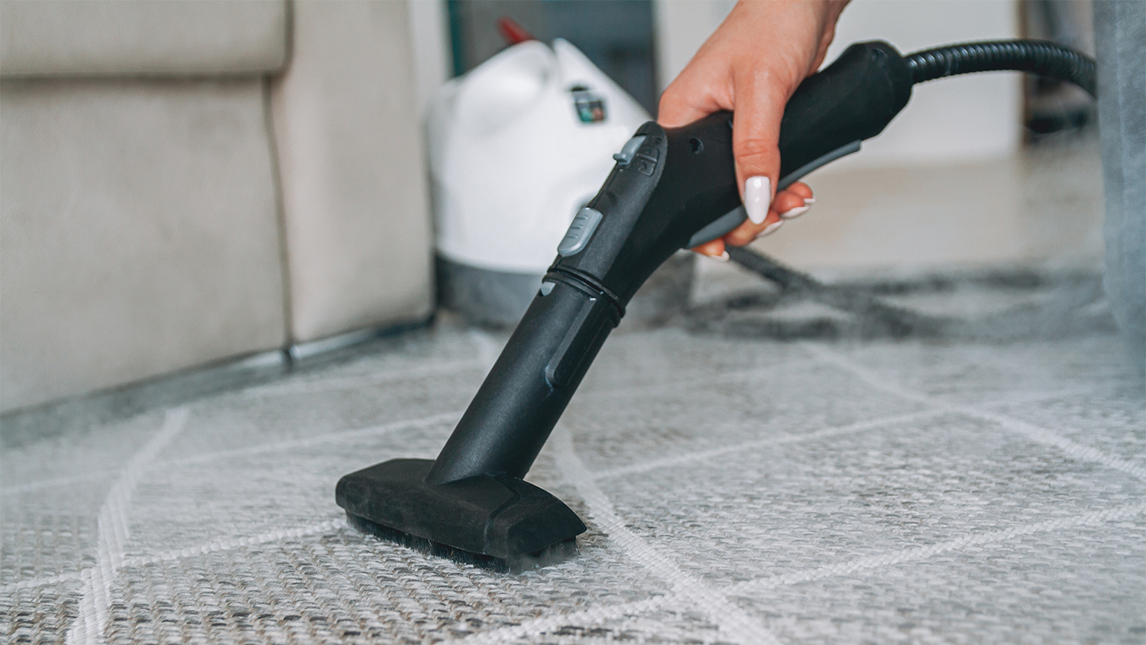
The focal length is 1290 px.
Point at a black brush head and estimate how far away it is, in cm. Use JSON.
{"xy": [461, 514], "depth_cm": 64.6}
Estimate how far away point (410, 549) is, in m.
0.695
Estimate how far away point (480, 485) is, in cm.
66.3
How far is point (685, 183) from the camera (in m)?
0.733
